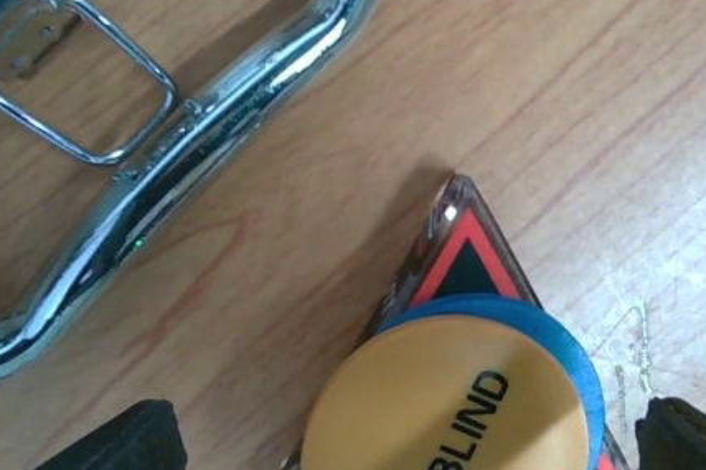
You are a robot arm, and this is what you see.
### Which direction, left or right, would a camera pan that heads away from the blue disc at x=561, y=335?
left

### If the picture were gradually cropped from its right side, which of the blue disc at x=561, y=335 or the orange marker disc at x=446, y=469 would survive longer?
the orange marker disc

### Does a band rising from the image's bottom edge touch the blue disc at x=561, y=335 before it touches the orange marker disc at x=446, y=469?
no

